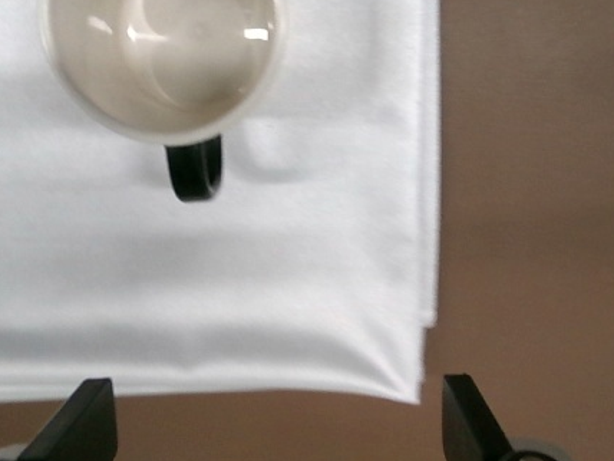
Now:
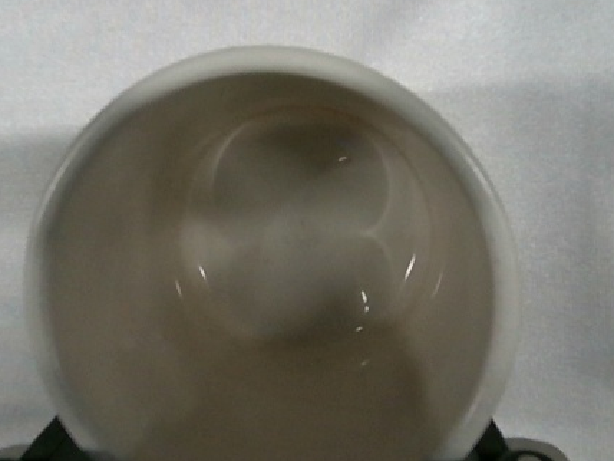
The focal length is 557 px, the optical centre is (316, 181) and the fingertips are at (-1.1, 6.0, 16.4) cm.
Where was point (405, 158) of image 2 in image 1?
out of view
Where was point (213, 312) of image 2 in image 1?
[141, 76]
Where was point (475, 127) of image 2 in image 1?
out of view
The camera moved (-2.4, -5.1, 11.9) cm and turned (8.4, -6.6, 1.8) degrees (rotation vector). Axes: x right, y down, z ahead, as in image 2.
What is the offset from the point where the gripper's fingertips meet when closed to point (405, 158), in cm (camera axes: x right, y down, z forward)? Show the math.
In image 1: out of view, so can't triangulate
Estimated depth ≈ 17.6 cm
Right of the camera = (x - centre x) · depth / focal length = (405 - 316) · 17.6 / 557 = 2.8 cm
Down from the camera = (y - centre y) · depth / focal length = (158 - 181) · 17.6 / 557 = -0.7 cm
From the fingertips = (right, down, depth) - fingertips = (2.8, -0.7, 17.6) - (-1.1, 6.0, 16.4) = (3.9, -6.7, 1.2) cm
Would the fingertips close on that exact spot? no
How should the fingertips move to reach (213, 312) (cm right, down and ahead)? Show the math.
In image 1: (141, 76)
Lens distortion: small
Without the rotation = (141, 76) rotated by (-8.4, 6.6, -1.8) degrees = (210, 165)
Parallax in y = 165 - 312 = -147 px
Pixels from centre = 165 - 181 = -16 px
Depth = (focal length · move down - pixels from centre · move ahead) / parallax = (557 · (-5.1) - (-16) · 11.9) / (-147) = (-2840.7 - (-190.4)) / (-147) = -2650.3 / (-147) = 18.0 cm
Right of the camera = (x - centre x) · depth / focal length = (213 - 316) · 18.0 / 557 = -3.3 cm
Down from the camera = (y - centre y) · depth / focal length = (312 - 181) · 18.0 / 557 = 4.2 cm
From the fingertips = (right, down, depth) - fingertips = (-3.3, 4.2, 18.0) - (-1.1, 6.0, 16.4) = (-2.2, -1.8, 1.6) cm
Would the fingertips close on that exact spot? no
